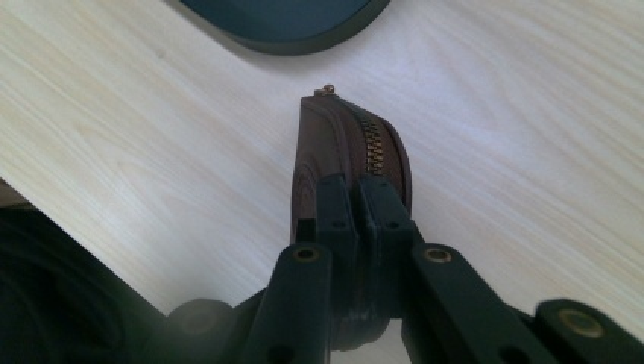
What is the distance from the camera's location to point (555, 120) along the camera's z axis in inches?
7.54

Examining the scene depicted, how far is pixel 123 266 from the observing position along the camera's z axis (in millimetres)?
241

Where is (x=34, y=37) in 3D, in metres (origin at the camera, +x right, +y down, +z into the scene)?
(-0.205, -0.104, 0.234)

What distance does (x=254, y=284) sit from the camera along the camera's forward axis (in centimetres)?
22.8

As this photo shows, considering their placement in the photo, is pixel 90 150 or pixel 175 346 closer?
pixel 175 346

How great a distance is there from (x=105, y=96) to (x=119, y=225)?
0.303 feet

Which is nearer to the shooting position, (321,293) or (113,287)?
(321,293)

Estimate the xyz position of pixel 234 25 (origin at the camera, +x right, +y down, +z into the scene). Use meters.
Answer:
(-0.055, -0.101, 0.210)

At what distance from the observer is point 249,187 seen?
222 millimetres

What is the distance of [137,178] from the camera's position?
23.3cm

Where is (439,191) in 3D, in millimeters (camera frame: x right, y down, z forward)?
(74, 6, 205)

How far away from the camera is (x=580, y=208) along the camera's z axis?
195mm

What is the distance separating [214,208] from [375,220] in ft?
0.551

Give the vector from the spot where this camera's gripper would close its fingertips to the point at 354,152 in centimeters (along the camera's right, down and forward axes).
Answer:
(0.5, -2.1, 2.1)

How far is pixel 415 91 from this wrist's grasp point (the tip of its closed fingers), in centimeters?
12.0

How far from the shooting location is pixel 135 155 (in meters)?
0.231

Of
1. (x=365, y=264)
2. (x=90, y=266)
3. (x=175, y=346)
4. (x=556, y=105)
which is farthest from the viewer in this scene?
(x=90, y=266)

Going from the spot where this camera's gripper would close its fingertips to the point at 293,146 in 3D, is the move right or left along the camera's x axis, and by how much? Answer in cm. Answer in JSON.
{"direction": "left", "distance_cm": 2.6}

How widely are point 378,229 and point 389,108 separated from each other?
140 mm

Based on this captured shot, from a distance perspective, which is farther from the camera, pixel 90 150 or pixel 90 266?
pixel 90 266

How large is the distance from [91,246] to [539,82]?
12.60 inches

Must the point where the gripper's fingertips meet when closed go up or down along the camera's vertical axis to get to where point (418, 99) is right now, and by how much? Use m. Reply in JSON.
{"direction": "up", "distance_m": 0.059}

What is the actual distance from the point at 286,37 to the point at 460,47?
10.6 cm

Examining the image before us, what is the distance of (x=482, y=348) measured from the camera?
1.87 inches

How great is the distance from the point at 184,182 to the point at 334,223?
0.177 meters

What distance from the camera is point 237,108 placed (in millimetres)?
218

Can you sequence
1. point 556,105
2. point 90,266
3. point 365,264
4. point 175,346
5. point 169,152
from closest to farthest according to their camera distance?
point 175,346 → point 365,264 → point 556,105 → point 169,152 → point 90,266
